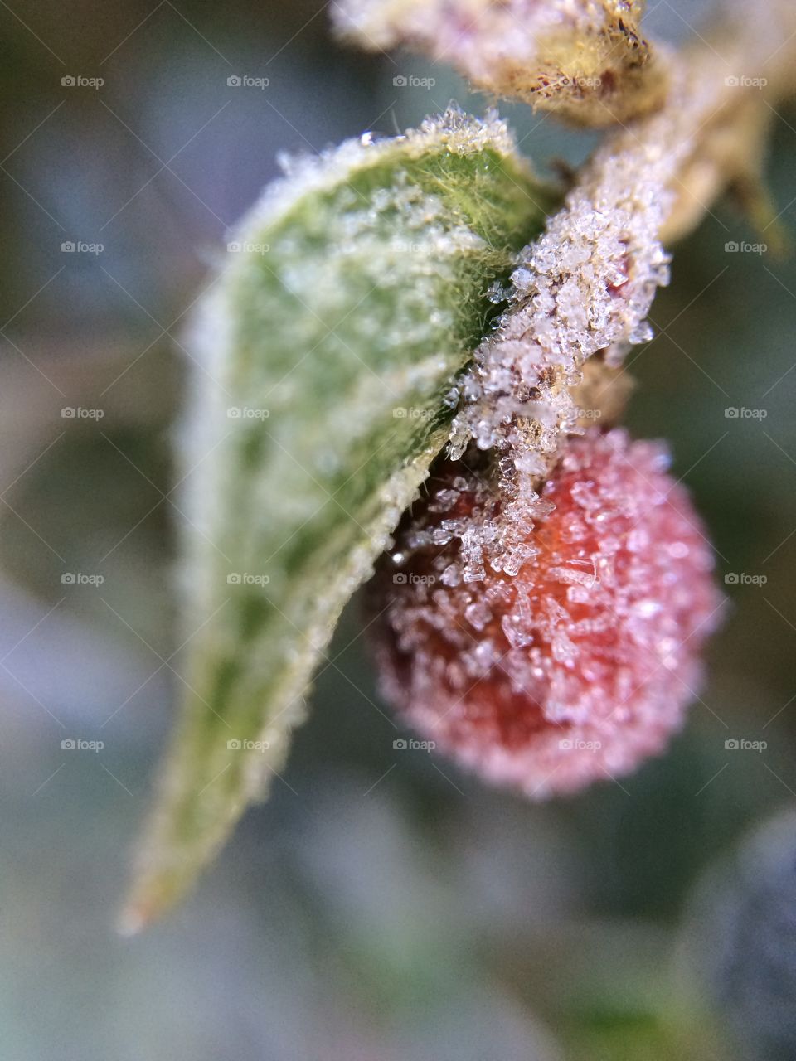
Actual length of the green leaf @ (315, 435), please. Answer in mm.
19mm.
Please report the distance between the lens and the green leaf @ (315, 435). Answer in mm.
25mm.
